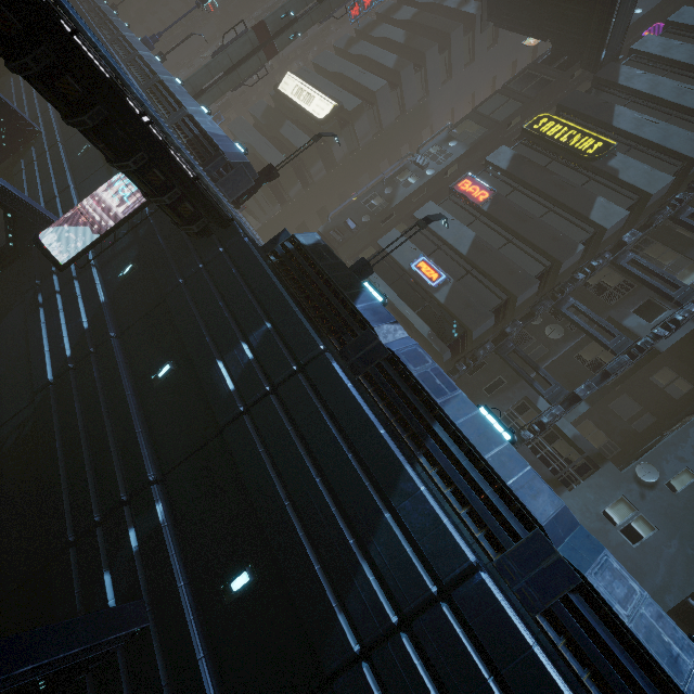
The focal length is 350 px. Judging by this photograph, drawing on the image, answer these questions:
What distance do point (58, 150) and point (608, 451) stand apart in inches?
1494

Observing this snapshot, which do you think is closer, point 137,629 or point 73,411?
point 137,629

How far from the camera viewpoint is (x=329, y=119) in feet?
109

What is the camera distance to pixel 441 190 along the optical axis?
26.9m

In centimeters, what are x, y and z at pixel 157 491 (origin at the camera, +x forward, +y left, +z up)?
(948, 517, -395)

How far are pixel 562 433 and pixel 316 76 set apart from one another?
4130cm

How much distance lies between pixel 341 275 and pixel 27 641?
34.7 feet

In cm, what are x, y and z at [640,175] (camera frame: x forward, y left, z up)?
(1906, -1611, 944)

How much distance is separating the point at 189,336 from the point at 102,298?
5.35 meters

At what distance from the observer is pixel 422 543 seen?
6.99 m

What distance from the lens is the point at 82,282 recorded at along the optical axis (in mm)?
14523

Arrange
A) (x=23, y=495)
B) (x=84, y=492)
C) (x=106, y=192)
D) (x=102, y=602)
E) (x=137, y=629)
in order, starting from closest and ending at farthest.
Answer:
(x=137, y=629)
(x=102, y=602)
(x=84, y=492)
(x=23, y=495)
(x=106, y=192)

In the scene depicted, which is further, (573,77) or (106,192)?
(573,77)

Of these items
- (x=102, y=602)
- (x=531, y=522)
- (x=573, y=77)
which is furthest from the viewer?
(x=573, y=77)

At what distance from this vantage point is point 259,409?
9.41m

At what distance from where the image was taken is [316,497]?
8.01 m

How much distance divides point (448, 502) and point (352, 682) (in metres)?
3.85

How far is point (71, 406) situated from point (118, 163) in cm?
801

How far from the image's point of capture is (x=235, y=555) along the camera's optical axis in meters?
8.26

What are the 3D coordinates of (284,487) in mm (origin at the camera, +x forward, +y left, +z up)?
(8539, 1534, -3456)

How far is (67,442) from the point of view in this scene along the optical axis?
1112cm

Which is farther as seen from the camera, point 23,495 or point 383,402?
point 23,495

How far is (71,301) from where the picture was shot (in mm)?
14219
